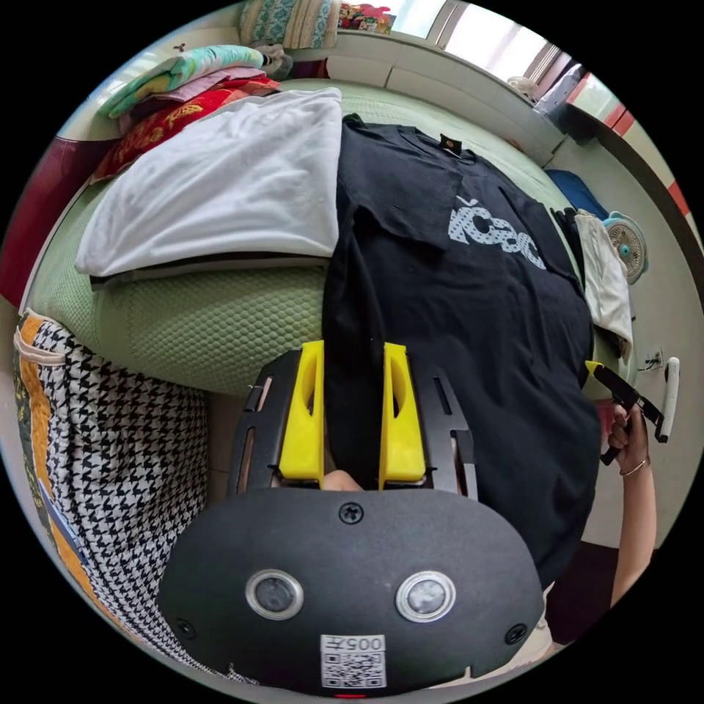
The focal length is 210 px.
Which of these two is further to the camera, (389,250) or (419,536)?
(389,250)

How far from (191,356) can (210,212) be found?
15.6 centimetres

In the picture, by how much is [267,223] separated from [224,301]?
9.0 centimetres

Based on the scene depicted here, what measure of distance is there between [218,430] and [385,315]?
2.288ft

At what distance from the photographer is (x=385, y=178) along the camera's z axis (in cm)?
23.9

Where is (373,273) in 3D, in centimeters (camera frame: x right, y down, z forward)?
(1.9, -9.0, 21.4)

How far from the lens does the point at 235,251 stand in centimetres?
16.7

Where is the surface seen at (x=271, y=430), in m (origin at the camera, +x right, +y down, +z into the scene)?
(-0.033, 0.029, 0.073)

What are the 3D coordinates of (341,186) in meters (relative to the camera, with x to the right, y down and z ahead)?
(-0.017, -0.197, 0.192)

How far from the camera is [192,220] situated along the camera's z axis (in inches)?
5.59

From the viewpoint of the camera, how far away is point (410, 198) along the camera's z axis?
243 mm

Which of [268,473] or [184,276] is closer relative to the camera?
[268,473]

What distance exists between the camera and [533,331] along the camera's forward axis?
0.230 metres

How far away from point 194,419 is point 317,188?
61.0 cm

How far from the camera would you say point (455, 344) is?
22.2cm

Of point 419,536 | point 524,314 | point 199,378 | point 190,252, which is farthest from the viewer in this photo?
point 524,314

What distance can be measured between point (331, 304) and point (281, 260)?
0.217 ft

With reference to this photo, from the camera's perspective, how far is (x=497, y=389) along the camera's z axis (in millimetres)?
216

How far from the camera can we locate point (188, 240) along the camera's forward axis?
143mm

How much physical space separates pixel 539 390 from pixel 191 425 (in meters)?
0.740

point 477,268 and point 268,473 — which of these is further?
point 477,268

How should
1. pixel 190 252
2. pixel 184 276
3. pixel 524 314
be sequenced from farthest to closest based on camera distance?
pixel 524 314
pixel 184 276
pixel 190 252

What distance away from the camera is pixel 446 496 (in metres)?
0.050
